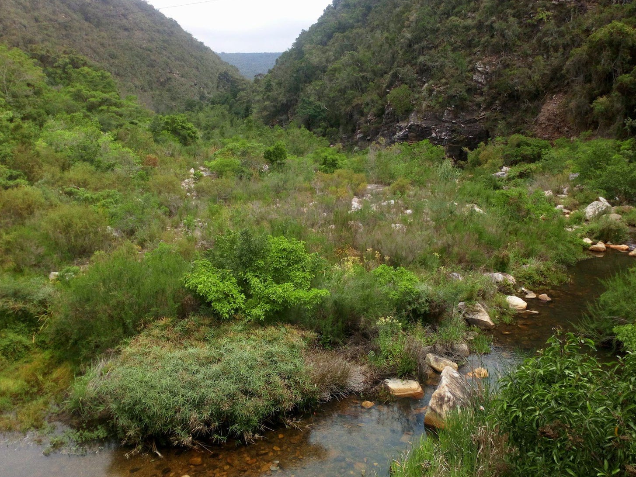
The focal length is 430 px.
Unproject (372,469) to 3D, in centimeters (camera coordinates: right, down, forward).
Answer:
(59, 247, 443)

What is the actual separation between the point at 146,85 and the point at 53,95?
40302 mm

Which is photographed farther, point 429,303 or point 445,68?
point 445,68

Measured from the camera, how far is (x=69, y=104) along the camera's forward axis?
21.8 m

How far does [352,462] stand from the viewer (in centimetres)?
456

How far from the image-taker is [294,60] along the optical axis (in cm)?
5323

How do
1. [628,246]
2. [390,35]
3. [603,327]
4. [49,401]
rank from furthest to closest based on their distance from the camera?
[390,35]
[628,246]
[603,327]
[49,401]

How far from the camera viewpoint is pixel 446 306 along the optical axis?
23.8ft

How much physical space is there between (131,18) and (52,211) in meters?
74.3

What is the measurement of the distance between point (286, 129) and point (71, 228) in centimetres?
3209

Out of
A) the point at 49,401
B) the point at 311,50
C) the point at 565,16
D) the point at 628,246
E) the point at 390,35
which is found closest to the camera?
the point at 49,401

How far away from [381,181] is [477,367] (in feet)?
35.9

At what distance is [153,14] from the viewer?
81.2 metres

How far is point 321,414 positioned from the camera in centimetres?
543

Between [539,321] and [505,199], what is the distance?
203 inches

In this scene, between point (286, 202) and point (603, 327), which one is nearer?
point (603, 327)

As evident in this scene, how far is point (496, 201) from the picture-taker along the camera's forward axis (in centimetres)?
1203

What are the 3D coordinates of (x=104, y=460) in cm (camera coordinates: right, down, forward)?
(-231, 242, 467)

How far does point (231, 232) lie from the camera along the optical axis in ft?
22.6

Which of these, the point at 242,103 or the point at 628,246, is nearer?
the point at 628,246

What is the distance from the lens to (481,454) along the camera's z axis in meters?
3.81

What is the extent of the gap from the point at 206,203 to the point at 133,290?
5963 millimetres

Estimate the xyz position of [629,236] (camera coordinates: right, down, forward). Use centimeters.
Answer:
(912, -7, 1197)
